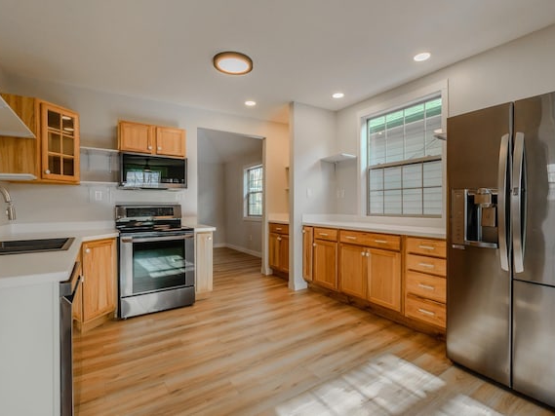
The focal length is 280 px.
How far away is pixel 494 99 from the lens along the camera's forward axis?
2.39 m

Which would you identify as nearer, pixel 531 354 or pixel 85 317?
pixel 531 354

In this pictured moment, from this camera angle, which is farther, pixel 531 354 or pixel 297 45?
pixel 297 45

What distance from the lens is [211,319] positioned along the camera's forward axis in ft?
9.25

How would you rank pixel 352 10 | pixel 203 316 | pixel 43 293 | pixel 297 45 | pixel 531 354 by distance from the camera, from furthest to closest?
1. pixel 203 316
2. pixel 297 45
3. pixel 352 10
4. pixel 531 354
5. pixel 43 293

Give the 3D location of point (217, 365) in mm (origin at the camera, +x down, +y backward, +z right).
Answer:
(1140, -2011, -435)

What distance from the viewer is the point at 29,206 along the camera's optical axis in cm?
291

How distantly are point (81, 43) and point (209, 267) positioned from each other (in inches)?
97.3

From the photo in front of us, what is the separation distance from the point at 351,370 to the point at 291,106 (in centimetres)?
310

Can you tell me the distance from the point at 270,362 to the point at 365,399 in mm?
696

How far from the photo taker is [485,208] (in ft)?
5.86

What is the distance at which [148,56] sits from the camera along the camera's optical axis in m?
2.58

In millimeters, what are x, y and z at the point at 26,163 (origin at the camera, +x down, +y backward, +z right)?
(-395, -2490, -2206)

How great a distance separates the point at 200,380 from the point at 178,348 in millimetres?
500

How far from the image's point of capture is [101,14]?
199cm

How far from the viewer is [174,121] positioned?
12.3ft

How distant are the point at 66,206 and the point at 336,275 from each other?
3.12 meters

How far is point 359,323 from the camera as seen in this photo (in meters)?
2.68

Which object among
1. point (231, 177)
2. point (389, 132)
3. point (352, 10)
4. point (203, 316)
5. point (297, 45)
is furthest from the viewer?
point (231, 177)

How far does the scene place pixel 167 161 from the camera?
338 cm

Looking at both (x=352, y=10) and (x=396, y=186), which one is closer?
(x=352, y=10)

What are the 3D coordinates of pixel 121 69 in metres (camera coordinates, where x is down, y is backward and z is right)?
(-1.39, -2.81, -1.56)

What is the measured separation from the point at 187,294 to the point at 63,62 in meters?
2.60
